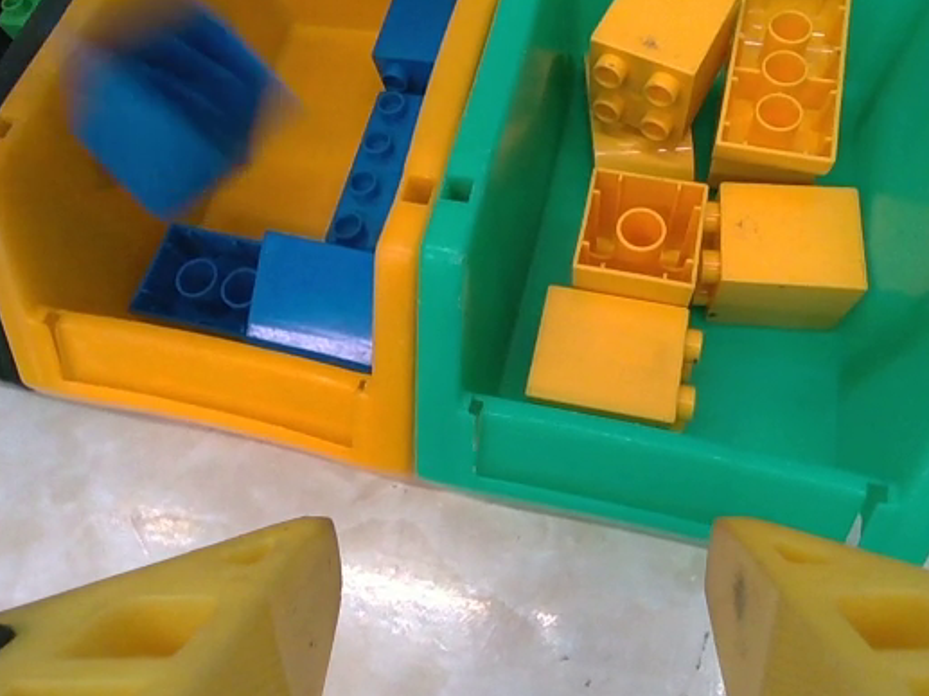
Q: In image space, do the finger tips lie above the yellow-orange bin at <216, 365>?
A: no
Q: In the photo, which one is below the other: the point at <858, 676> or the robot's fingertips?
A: the point at <858, 676>
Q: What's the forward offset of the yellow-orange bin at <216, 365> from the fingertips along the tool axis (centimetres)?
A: 9.1 centimeters
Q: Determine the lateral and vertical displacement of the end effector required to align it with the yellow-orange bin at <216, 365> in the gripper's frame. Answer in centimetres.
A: left by 8.1 centimeters; down by 2.8 centimeters
